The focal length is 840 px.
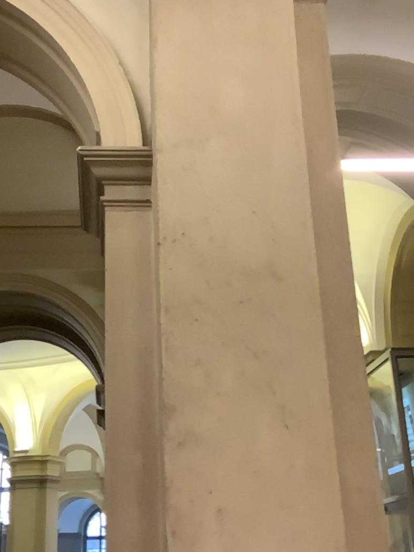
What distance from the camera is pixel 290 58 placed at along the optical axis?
10.2ft

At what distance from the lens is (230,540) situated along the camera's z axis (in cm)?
252

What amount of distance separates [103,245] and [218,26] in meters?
0.94

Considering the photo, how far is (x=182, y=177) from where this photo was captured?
2917mm

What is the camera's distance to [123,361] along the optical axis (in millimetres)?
2804

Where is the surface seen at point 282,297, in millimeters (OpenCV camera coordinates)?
(249, 69, 2803)

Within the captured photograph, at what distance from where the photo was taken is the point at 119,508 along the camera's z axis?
8.75 ft

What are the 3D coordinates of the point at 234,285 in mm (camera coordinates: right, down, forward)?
(92, 30, 2801)

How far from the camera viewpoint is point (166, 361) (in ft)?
8.84

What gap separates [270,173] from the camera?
2938mm

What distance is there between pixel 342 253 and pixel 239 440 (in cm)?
85

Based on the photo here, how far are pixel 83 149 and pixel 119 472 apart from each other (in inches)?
47.3

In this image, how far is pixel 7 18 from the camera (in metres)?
3.40

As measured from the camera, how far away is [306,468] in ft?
8.73

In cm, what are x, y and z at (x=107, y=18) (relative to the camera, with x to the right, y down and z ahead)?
(-40, -103, 330)
